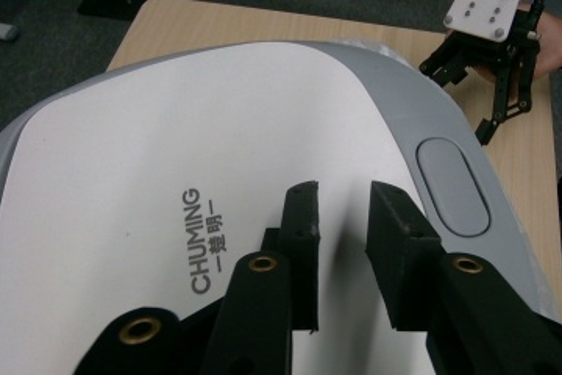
If the two objects switched spots, which would shift left in the camera's view, the oval grey push button seen at (451, 185) or the printed word CHUMING?
Answer:
The oval grey push button.
Which way does the oval grey push button seen at (451, 185) slide in the picture if it's pulled away from the white lid, right or left?
Answer:
Right.
If I pad the canvas so the white lid ends up centred, which side needs the extra padding, left or right?
Answer:
Left.
